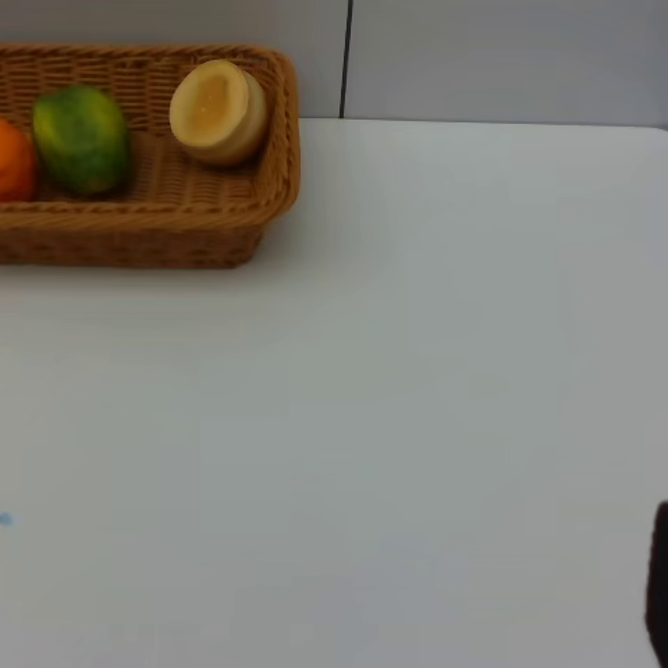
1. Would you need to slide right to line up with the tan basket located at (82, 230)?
Nope.
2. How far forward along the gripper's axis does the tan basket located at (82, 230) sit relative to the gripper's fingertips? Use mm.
362 millimeters.
